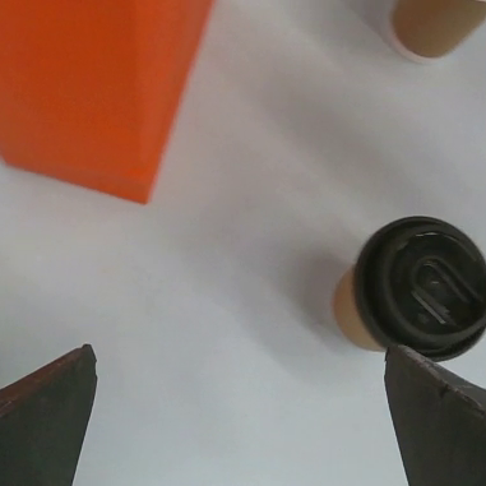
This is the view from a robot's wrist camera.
Input: Is the left half of the image free of the black lid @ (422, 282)?
A. yes
B. no
Output: A. yes
Input: After a quarter turn clockwise of the image, which of the tan paper cup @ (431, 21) or the black lid lies closer to the right edge?
A. the tan paper cup
B. the black lid
Output: A. the tan paper cup
Input: Nudging the black lid sideways with fingers on its left side in the camera's view: toward the gripper or away from the gripper?
A. toward the gripper
B. away from the gripper
Output: B. away from the gripper
